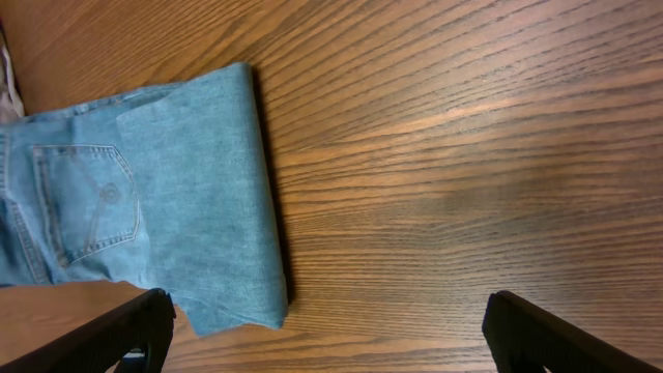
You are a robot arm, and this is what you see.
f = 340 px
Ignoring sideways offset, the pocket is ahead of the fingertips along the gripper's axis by 28.5 cm.
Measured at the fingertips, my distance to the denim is 34.1 cm.
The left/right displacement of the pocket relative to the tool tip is 29.1 cm left.
